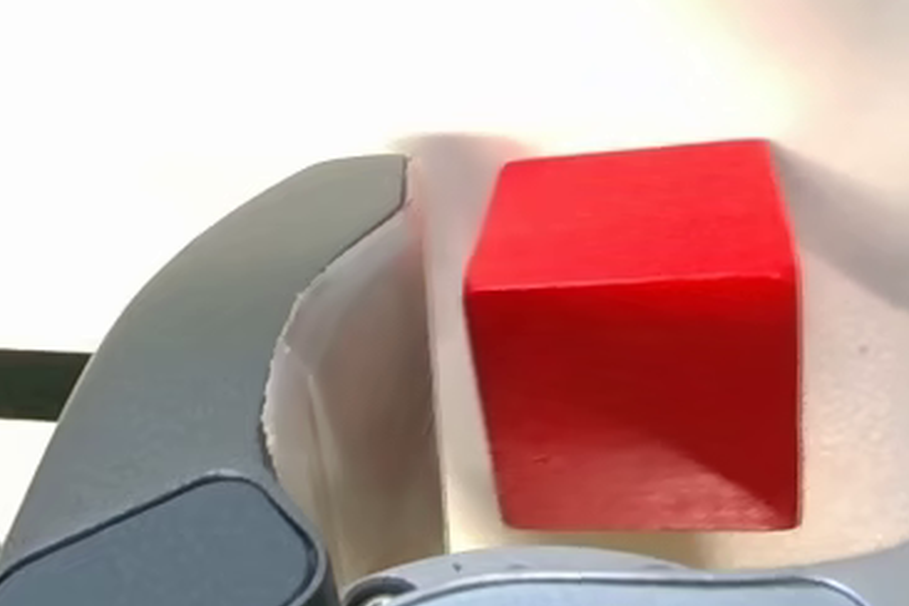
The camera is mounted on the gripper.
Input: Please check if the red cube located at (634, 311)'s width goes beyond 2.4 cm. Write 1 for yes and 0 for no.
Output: 1
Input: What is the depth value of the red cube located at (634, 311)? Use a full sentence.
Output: The red cube located at (634, 311) appears at a camera distance of 115 mm.
